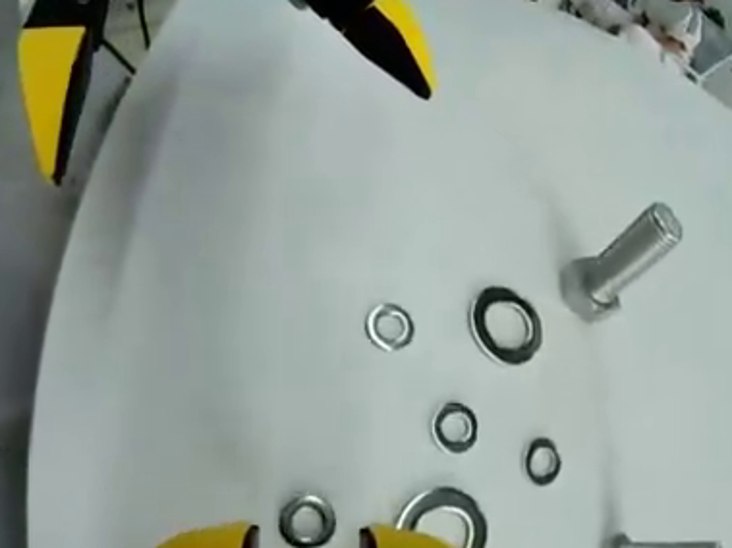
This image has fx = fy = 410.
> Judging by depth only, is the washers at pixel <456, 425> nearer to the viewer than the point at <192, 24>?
Yes.
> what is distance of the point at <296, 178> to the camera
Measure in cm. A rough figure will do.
I'd say 19 centimetres.
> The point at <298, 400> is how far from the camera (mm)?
It's roughly 136 millimetres from the lens.
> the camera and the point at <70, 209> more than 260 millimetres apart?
No.
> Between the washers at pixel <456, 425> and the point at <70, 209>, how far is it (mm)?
Just about 206 millimetres.
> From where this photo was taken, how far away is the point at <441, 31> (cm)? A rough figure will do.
Roughly 31 centimetres from the viewpoint.
